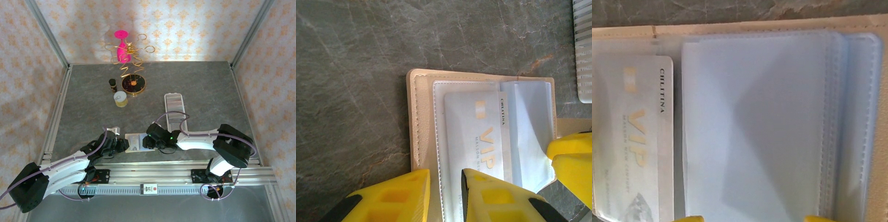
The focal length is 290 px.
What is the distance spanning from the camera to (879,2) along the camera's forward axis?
8.1 cm

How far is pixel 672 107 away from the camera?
117 mm

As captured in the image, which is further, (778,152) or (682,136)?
(682,136)

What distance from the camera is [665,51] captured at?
0.12 meters

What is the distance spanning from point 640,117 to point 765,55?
2.60 inches

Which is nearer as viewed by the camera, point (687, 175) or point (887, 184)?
point (887, 184)

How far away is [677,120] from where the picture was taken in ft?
0.39

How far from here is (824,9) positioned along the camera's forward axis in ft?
0.30

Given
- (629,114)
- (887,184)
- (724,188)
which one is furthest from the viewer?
(629,114)

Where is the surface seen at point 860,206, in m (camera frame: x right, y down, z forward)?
(0.036, 0.028, 0.081)

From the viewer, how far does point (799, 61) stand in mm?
86

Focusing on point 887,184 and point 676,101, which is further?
point 676,101

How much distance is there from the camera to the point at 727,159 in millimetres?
103

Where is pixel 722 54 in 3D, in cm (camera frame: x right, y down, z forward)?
(-0.6, -1.9, 10.0)

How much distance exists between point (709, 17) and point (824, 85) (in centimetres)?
5.6

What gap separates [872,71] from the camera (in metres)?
0.08

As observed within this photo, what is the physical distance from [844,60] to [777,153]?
35mm

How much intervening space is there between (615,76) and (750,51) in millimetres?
72

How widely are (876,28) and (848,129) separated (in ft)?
0.10

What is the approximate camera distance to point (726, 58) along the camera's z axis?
0.325 ft

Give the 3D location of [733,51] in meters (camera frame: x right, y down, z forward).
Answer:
(-0.002, -0.020, 0.097)

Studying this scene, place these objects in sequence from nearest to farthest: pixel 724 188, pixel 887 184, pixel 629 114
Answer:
1. pixel 887 184
2. pixel 724 188
3. pixel 629 114
